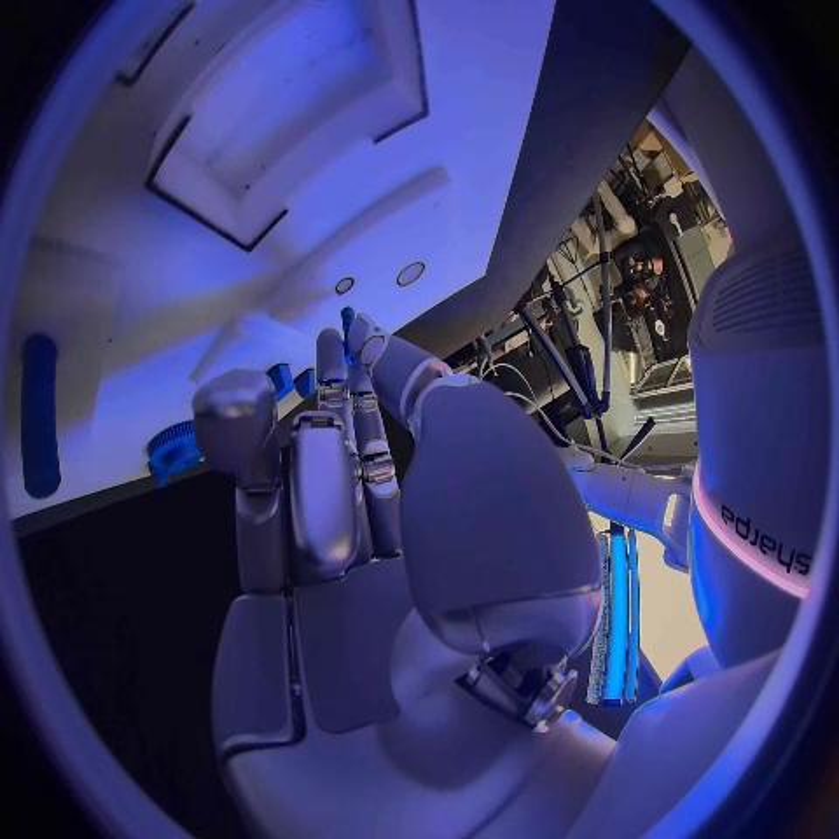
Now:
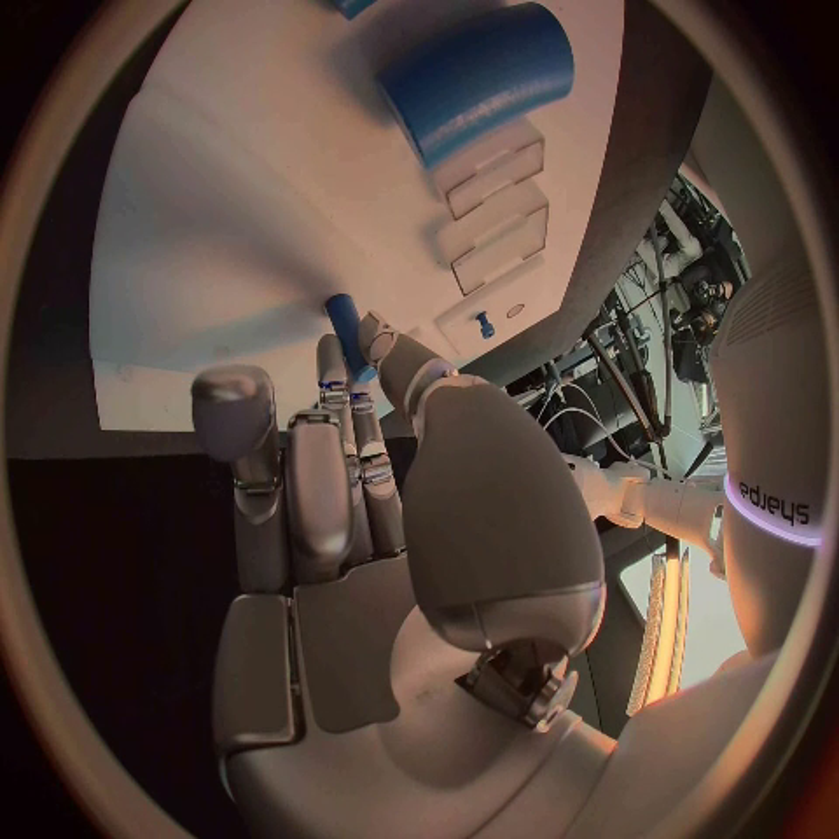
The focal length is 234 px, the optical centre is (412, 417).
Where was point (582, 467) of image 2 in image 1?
hidden
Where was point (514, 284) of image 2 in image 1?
[396, 225]
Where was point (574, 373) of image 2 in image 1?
[505, 346]
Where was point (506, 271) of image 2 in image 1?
[374, 201]
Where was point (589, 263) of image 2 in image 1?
[528, 209]
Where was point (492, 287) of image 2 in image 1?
[351, 233]
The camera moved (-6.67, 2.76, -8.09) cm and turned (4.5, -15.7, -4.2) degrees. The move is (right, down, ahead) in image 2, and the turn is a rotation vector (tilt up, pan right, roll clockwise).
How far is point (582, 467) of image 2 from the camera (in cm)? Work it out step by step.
Same point in image 1: hidden, so can't triangulate
Depth ≈ 32.1 cm
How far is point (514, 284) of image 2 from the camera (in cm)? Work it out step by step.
Same point in image 1: (396, 225)
Lens distortion: too large to triangulate
Depth ≈ 19.0 cm
